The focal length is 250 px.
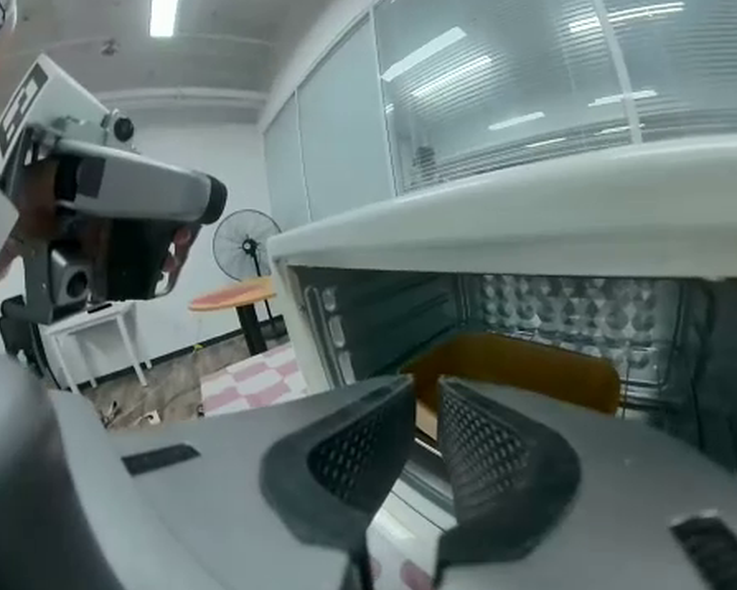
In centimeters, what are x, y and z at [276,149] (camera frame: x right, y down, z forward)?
(-105.9, -150.8, 240.8)

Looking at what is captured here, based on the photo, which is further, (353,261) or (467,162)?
(467,162)

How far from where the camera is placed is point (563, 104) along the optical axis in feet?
1.616

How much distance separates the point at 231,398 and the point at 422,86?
131.8cm

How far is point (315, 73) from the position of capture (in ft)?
4.992

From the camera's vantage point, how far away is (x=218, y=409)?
44.3cm

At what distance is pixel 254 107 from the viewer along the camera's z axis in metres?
2.502

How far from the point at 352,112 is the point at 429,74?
0.625m

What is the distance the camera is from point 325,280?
0.822 ft

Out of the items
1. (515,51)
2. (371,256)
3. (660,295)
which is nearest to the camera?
(371,256)

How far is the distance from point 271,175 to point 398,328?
2.990 meters

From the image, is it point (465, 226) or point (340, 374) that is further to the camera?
point (340, 374)

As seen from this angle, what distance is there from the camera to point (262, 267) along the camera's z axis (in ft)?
9.382

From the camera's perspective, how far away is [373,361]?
11.36 inches

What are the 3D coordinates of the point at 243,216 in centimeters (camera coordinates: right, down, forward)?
(-143.1, -82.5, 266.8)

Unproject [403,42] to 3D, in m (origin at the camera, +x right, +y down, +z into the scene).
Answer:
(0.096, -1.258, 0.866)

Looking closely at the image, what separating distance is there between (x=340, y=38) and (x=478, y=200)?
2.046 meters

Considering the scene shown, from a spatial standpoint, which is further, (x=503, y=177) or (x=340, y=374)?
(x=340, y=374)

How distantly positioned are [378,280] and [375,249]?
17.8 cm

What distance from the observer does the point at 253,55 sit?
6.957ft

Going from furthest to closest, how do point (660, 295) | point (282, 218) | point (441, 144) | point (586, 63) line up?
point (282, 218)
point (441, 144)
point (586, 63)
point (660, 295)

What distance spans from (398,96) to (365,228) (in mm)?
1328

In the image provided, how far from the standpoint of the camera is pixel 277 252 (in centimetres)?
22.0
